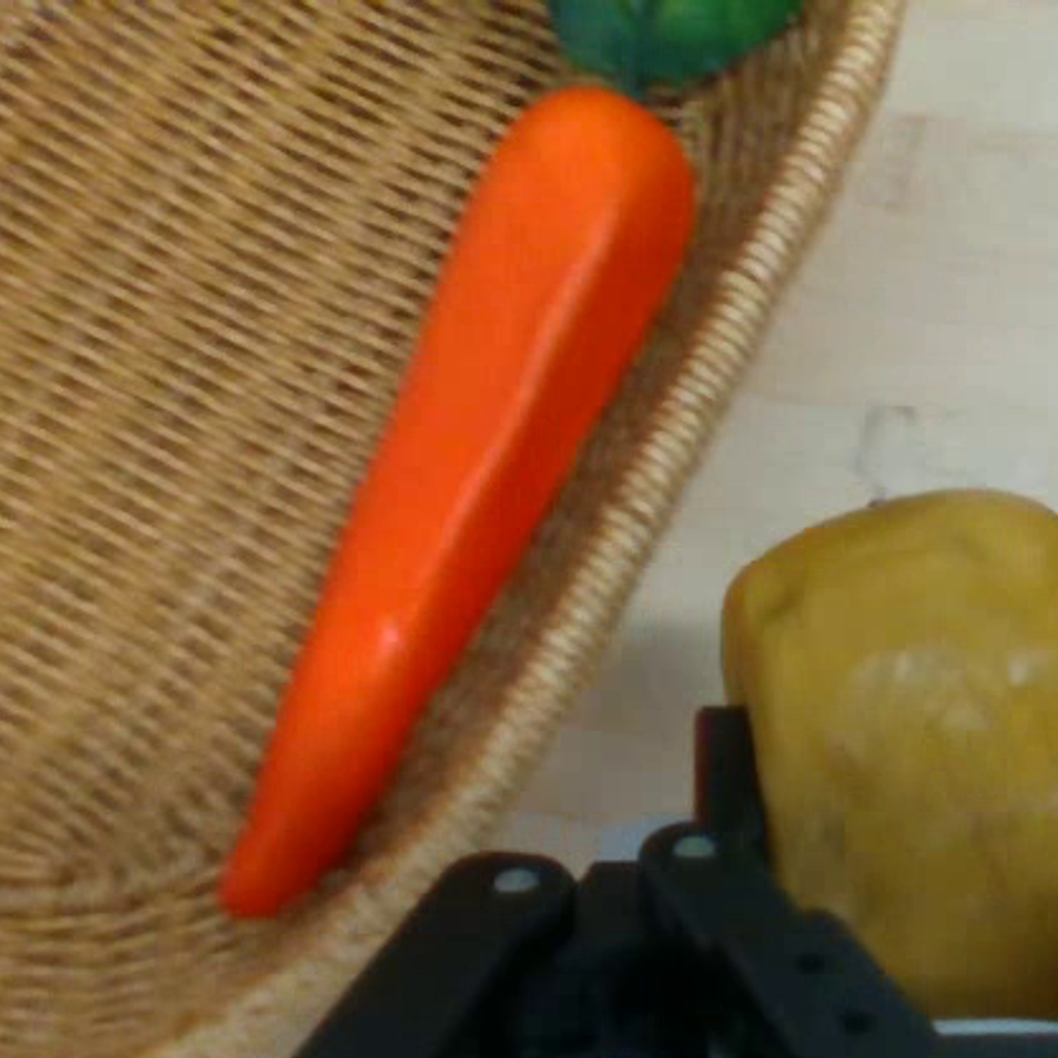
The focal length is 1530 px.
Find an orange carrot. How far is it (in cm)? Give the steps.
Pixel: (465, 483)
Opposite edges: (313, 886), (628, 99)
Span in pixels = sqrt((628 - 313)**2 + (886 - 99)**2) = 848 px
Physical span ~ 16.5 cm
Depth = focal length * physical span / span in pixels = 1530 * 16.5 / 848 = 29.8 cm
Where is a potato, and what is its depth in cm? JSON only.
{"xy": [962, 752], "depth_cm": 16.6}
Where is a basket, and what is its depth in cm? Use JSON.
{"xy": [72, 407], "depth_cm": 34.2}
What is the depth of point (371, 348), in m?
0.34
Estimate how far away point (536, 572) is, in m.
0.30
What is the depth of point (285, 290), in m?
0.34
